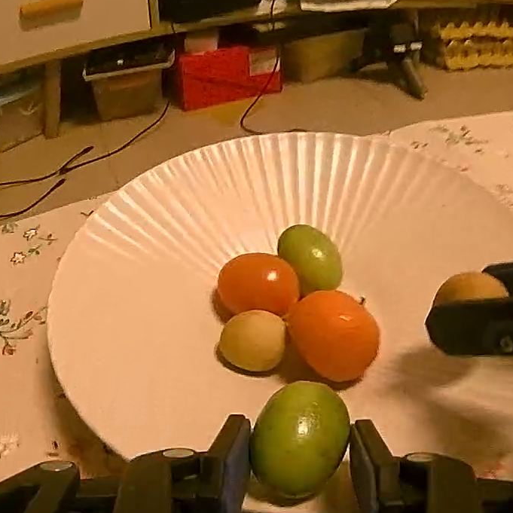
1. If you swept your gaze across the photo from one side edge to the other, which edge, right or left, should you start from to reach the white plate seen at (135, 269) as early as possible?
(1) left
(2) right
1
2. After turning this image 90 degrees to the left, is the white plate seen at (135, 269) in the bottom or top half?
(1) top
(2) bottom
2
